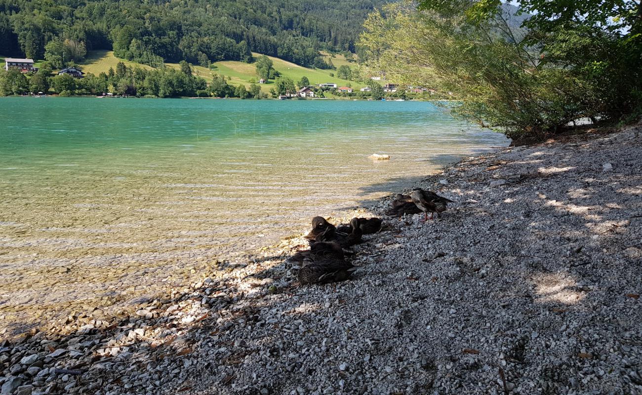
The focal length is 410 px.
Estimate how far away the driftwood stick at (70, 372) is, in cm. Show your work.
Opposite edges: (54, 371), (83, 372)
Physical size ~ 30.9 cm
Size in pixels = sqrt((83 - 54)**2 + (372 - 371)**2) = 29 px
Distance from the camera = focal length * physical size / size in pixels = 410 * 30.9 / 29 = 436.9 cm
